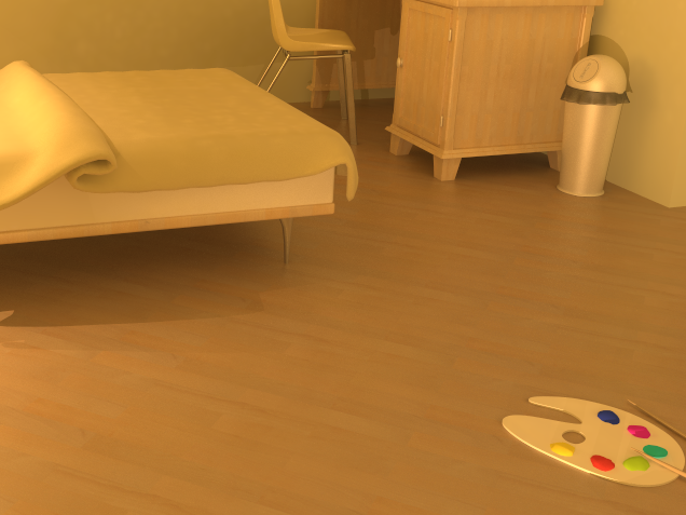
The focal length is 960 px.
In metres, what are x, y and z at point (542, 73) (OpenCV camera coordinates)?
(0.80, -0.75, 3.94)

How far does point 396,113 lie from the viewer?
13.6 ft

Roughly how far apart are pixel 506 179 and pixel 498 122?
0.24 m

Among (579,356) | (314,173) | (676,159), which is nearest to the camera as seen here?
(579,356)

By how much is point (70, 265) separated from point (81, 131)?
53cm

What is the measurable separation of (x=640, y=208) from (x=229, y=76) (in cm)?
162

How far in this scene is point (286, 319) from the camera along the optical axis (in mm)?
2592

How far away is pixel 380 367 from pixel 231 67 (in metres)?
2.89

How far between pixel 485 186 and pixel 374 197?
50 cm

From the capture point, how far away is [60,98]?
273cm

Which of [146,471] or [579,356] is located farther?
[579,356]

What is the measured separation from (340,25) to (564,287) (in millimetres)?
2427

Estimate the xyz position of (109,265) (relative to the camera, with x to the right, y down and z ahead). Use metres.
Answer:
(-0.71, 0.02, 2.86)

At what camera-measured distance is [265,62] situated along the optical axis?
16.3 ft

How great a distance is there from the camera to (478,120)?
12.8 feet

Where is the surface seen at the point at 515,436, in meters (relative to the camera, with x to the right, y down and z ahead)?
(0.37, 0.39, 2.12)

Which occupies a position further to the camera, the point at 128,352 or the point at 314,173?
the point at 314,173

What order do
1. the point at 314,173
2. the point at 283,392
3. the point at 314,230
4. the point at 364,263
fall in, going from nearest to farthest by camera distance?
the point at 283,392, the point at 314,173, the point at 364,263, the point at 314,230

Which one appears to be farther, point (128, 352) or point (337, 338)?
point (337, 338)

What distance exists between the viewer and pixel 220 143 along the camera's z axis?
8.71 feet

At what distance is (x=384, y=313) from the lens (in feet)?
8.76

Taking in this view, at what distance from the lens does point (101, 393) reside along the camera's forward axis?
2.16 meters

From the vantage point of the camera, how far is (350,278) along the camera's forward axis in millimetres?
2890
